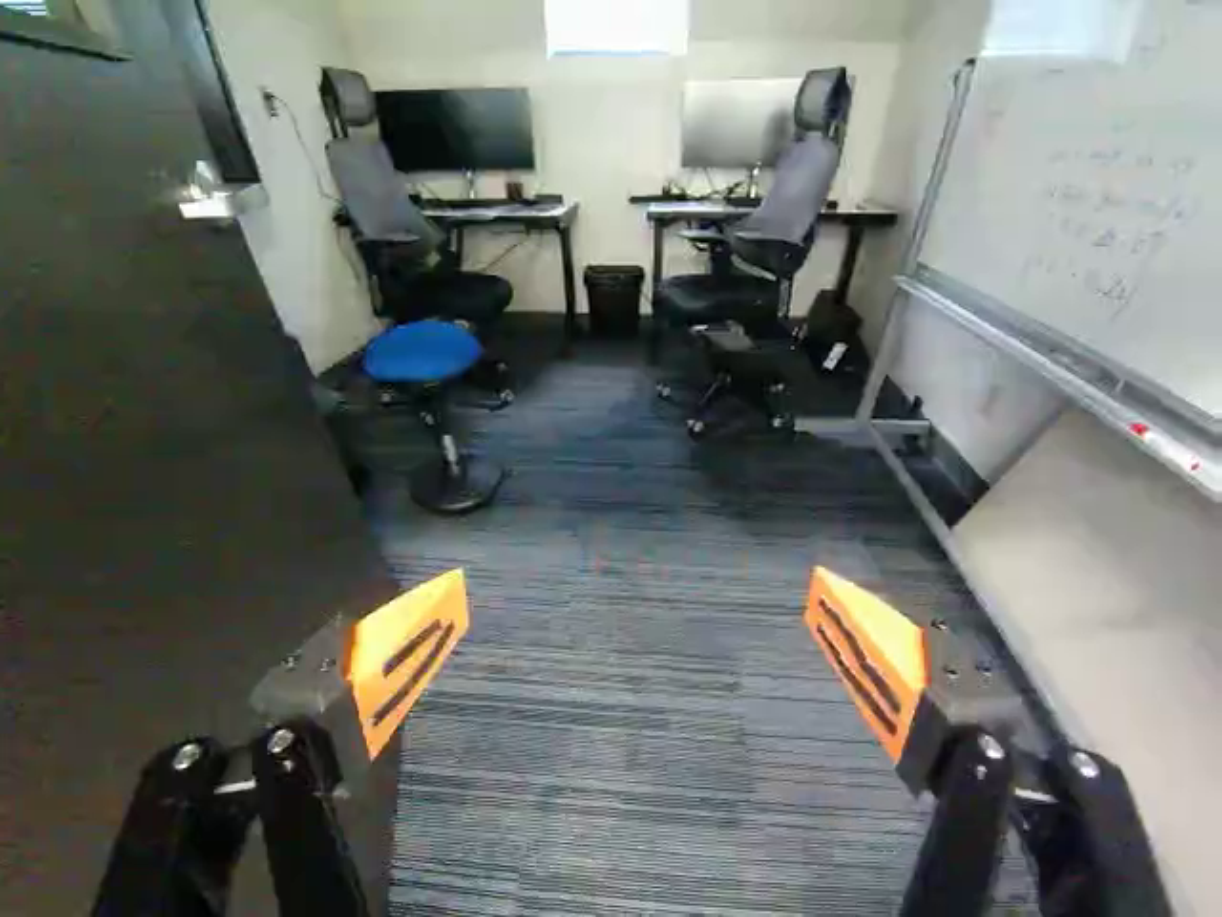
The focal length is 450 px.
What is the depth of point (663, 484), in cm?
166.7
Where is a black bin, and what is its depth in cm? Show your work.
Position in the image: (613, 285)
Edge pixels: (589, 301), (638, 301)
Span in the image = 638 - 589 = 49 px
Real span: about 30.7 cm
Depth = focal length * real span / span in the image = 450 * 30.7 / 49 = 281.9 cm
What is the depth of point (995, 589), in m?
1.188
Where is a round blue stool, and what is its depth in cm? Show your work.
Position in the image: (413, 358)
Edge pixels: (410, 323), (479, 508)
Span in the image = sqrt((479 - 410)^2 + (508 - 323)^2) = 197 px
Real span: about 60.6 cm
Depth = focal length * real span / span in the image = 450 * 60.6 / 197 = 138.4 cm
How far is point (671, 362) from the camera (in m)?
2.563
